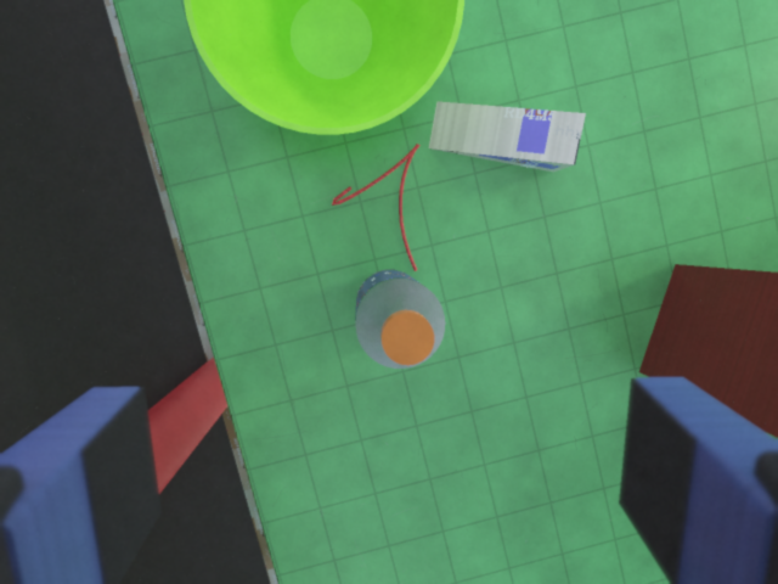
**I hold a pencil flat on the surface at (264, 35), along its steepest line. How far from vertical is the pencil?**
~38°

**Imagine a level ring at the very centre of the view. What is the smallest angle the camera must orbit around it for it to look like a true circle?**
~6°

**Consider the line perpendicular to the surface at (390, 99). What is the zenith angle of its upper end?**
~62°

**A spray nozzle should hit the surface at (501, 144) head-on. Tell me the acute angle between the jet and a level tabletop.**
~65°

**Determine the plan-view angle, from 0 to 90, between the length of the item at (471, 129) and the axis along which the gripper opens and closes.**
~11°

